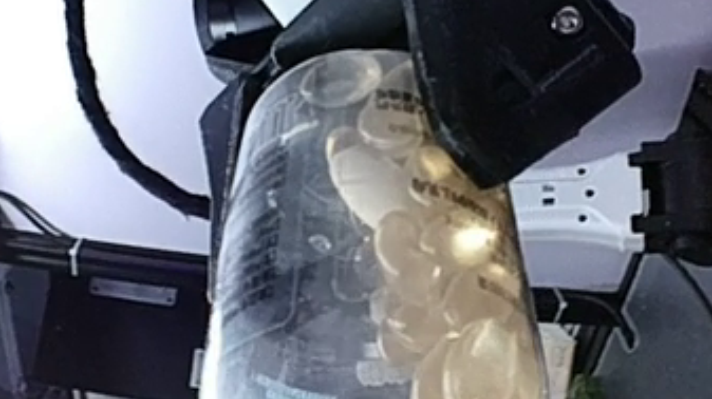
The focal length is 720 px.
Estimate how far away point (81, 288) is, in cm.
84.8
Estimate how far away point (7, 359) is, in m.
4.45
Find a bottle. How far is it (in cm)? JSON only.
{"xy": [375, 376], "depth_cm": 8.3}
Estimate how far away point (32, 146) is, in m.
0.69
